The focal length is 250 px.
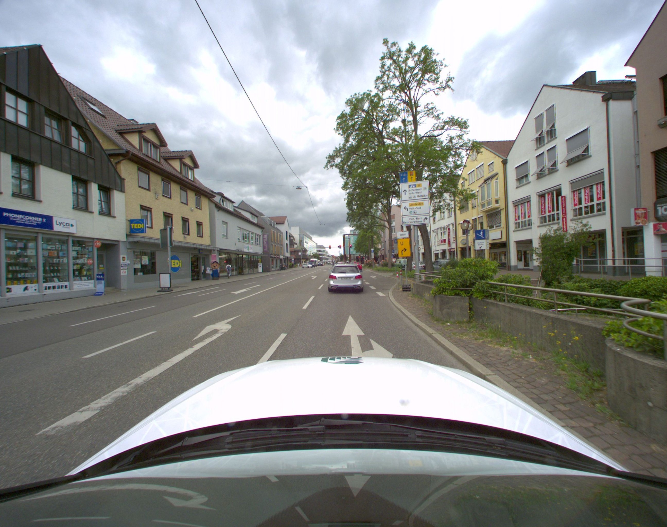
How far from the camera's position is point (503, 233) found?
27.3 meters

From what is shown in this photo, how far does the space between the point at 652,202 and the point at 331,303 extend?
1662 centimetres

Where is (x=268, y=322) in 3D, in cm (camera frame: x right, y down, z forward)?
(-183, 155, 656)

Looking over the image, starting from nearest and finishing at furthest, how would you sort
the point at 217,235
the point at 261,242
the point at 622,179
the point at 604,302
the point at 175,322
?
the point at 175,322 < the point at 604,302 < the point at 622,179 < the point at 217,235 < the point at 261,242

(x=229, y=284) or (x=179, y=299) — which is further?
(x=229, y=284)

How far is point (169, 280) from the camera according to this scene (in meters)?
15.3

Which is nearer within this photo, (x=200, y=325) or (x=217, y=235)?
(x=200, y=325)

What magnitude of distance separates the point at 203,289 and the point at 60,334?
11.7 m

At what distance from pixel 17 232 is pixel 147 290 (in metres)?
6.88

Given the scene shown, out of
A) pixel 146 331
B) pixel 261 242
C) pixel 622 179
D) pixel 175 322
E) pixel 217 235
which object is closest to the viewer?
pixel 146 331

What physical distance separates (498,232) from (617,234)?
11.9 m

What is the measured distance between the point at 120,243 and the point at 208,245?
34.8ft

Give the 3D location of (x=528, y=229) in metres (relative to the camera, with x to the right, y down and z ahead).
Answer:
(18.10, -3.01, 23.78)

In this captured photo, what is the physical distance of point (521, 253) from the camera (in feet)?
100

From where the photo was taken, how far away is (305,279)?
22189 millimetres

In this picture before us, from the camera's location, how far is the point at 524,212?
24361 mm

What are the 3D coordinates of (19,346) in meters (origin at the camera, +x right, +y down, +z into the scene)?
(-6.34, 1.66, 4.96)

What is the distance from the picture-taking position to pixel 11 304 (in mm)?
10264

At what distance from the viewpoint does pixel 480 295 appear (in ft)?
17.9

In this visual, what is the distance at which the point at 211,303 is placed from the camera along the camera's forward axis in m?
9.75

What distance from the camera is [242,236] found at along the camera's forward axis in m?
35.4

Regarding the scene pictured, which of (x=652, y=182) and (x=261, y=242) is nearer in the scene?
(x=652, y=182)

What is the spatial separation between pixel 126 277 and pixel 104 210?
4176 mm
